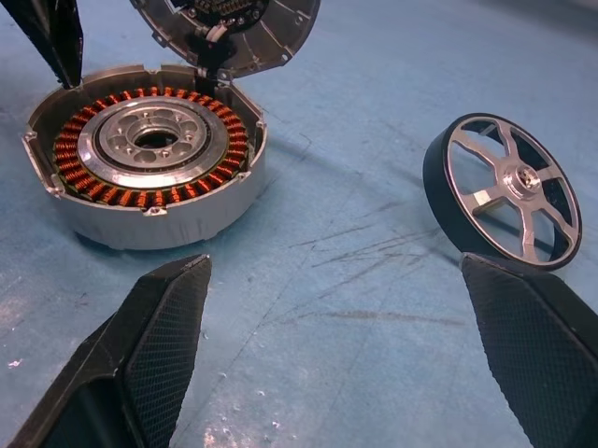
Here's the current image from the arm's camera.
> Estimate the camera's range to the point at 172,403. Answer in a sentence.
From the lens, the point at 172,403 is about 0.075 m away.
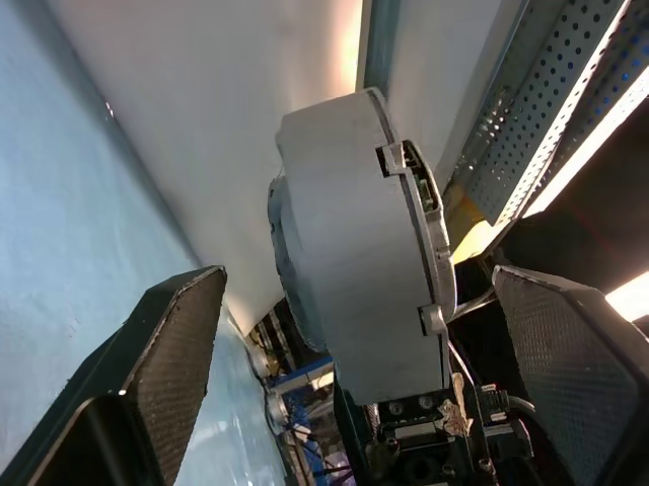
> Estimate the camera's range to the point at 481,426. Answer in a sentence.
From the lens, the point at 481,426 is about 0.155 m away.
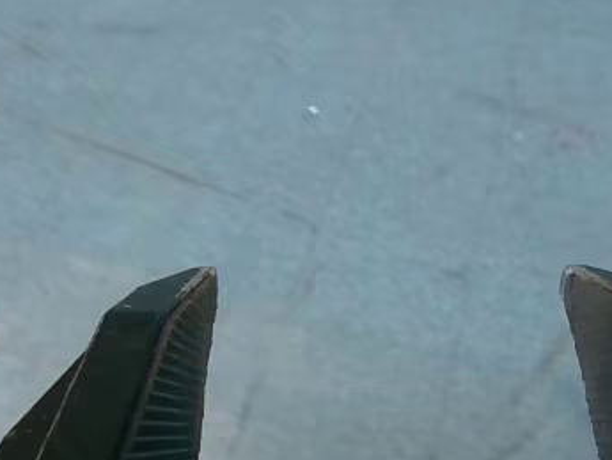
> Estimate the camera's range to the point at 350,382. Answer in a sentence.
From the lens, the point at 350,382 is about 0.145 m away.
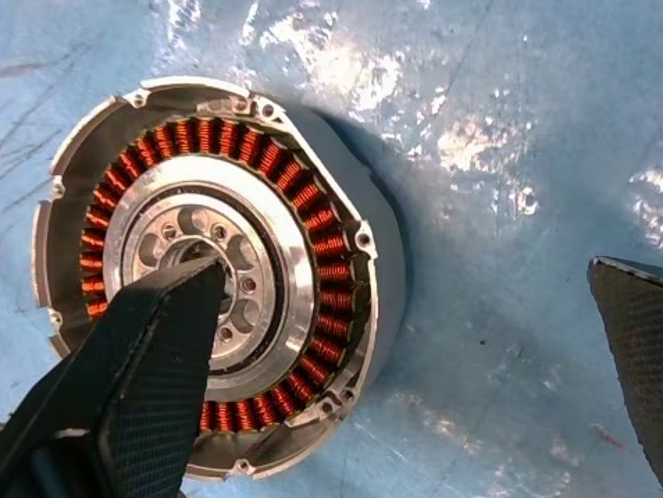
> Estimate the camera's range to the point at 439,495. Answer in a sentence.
From the lens, the point at 439,495 is about 0.148 m away.
